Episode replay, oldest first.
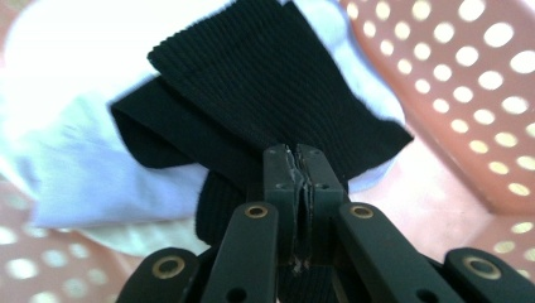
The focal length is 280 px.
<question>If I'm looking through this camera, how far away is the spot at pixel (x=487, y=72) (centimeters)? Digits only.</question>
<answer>12</answer>
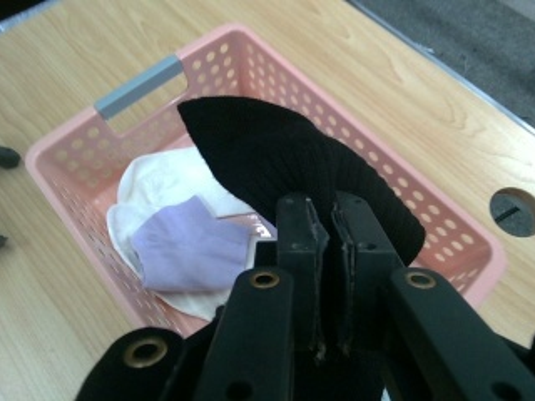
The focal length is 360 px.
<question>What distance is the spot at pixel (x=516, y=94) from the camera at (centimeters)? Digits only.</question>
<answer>109</answer>
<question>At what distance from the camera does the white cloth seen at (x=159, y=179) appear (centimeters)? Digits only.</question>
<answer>35</answer>
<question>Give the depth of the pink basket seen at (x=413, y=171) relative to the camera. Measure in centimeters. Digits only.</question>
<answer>26</answer>
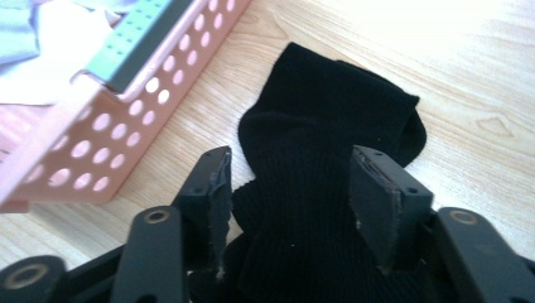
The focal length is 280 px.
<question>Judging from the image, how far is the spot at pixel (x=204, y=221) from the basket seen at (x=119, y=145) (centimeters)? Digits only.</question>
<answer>10</answer>
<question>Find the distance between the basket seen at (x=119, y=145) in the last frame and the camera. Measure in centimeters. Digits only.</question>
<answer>15</answer>
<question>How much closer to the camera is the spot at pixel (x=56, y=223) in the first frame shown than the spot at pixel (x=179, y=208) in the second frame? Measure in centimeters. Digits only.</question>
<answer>22</answer>
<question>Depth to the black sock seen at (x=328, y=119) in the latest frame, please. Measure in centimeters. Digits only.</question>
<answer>17</answer>
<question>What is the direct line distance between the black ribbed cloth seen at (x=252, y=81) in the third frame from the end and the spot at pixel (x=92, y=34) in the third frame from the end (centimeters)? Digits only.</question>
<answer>11</answer>
